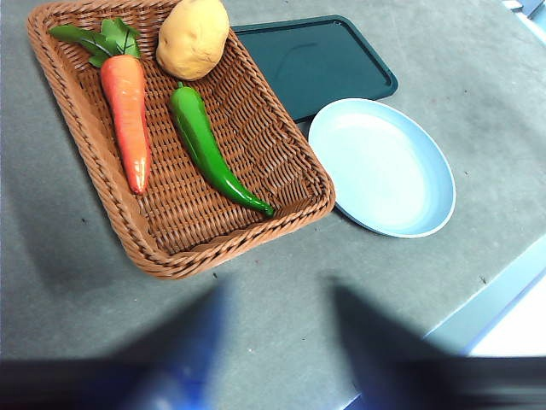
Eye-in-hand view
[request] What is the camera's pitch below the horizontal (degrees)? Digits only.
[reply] 55
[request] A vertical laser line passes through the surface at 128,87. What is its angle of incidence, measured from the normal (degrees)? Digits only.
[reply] 14
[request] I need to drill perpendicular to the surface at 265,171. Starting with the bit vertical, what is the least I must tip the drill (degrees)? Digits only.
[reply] 51
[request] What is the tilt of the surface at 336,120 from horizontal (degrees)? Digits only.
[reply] 44
